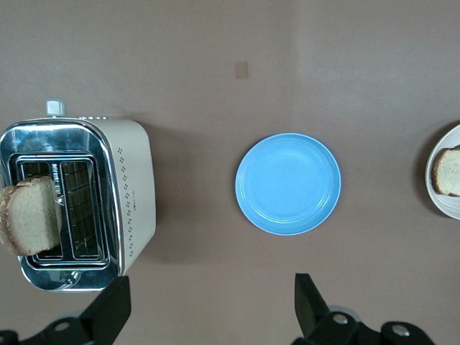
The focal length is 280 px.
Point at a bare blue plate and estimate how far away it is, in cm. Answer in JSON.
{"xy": [287, 183], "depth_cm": 54.0}
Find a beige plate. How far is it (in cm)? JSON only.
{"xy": [436, 198], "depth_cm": 53.0}
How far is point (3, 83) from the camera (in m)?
0.52
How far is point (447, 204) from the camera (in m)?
0.54
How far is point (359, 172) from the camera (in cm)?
53.9
